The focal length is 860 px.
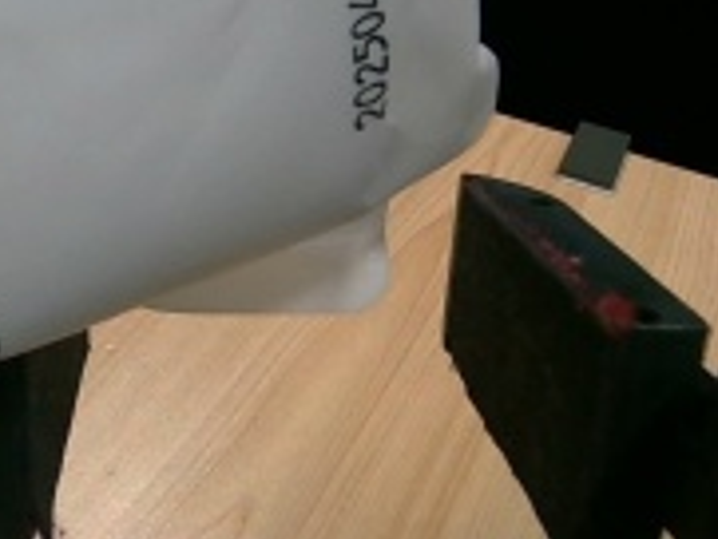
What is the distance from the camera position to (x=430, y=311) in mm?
274

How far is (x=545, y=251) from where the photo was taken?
0.083 meters

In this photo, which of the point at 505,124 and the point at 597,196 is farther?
the point at 505,124

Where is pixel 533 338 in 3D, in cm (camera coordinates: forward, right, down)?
(8.4, 1.5, 0.6)

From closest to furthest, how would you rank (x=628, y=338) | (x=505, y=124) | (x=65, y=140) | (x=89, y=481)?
(x=65, y=140) < (x=628, y=338) < (x=89, y=481) < (x=505, y=124)

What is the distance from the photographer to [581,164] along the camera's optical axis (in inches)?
13.94

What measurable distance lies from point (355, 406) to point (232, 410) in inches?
1.31

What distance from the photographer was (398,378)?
25.0 cm

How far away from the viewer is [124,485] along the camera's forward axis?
0.673 feet

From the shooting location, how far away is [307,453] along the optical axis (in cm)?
22.4

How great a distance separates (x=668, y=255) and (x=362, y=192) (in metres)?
0.274

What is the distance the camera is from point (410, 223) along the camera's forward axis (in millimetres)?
307

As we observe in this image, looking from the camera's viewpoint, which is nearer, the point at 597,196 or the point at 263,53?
the point at 263,53

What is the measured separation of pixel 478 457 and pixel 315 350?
0.052 metres

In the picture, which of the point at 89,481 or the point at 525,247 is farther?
the point at 89,481

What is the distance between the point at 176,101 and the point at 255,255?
14mm

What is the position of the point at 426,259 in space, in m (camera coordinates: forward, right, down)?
(0.293, 0.021, -0.004)

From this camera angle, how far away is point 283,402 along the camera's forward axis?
23.5 centimetres

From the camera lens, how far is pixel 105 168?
0.050m

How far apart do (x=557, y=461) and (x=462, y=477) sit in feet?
0.496

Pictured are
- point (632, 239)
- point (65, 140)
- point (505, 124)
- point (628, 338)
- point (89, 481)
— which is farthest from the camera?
point (505, 124)

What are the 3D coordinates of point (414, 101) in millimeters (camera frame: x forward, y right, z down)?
(62, 4, -12)
